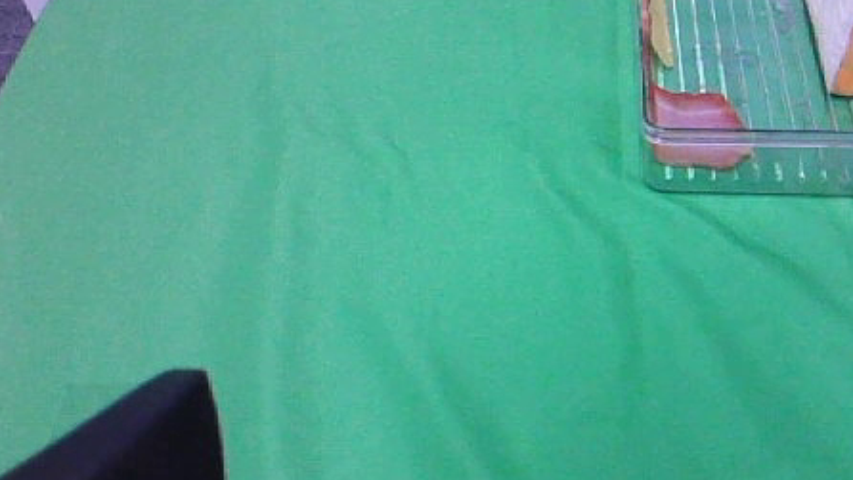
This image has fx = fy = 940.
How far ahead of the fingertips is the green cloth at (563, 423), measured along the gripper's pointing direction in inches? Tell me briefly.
8.7 inches more.
